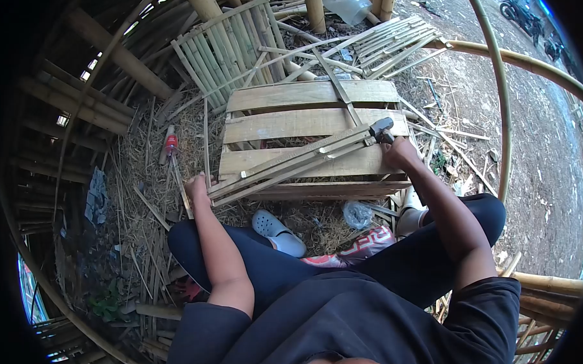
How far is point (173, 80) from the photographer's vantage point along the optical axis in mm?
1133

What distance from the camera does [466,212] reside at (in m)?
0.269

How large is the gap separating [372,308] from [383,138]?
0.435 m

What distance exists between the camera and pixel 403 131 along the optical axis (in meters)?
0.526

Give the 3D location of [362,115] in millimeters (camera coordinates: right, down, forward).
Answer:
(221, -210, 567)

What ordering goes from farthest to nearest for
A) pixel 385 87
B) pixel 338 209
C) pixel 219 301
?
pixel 338 209
pixel 385 87
pixel 219 301

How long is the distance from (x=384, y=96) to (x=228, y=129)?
53.4cm

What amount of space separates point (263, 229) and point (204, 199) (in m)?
0.367

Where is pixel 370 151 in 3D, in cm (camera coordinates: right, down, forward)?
(22.4, -8.7, 53.0)

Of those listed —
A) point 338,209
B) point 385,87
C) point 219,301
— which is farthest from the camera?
point 338,209

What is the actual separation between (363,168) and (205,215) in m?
0.449

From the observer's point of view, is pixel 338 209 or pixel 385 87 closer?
pixel 385 87

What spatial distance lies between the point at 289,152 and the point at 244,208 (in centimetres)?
48.0

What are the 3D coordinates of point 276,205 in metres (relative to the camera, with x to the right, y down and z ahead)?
(-0.069, 0.106, 0.899)

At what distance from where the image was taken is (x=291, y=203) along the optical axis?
917 mm

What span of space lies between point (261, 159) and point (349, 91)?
36.4cm

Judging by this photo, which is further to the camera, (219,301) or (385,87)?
(385,87)

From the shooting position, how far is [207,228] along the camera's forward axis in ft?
1.489

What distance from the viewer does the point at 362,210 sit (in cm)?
78.7

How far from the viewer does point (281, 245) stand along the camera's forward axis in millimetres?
733

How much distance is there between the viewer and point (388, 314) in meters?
0.216

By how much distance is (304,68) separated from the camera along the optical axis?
0.932 meters
